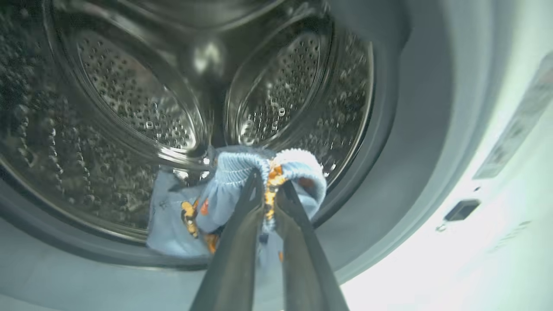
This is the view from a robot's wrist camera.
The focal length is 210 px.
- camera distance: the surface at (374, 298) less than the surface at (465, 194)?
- No
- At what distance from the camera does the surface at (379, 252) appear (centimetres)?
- About 15.7 centimeters
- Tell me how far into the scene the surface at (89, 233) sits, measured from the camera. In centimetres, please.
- About 22.5 centimeters
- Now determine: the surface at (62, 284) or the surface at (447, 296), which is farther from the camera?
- The surface at (447, 296)
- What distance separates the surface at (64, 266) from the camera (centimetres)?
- About 18.4 centimeters
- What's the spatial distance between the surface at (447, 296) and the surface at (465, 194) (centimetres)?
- About 14.7 centimeters
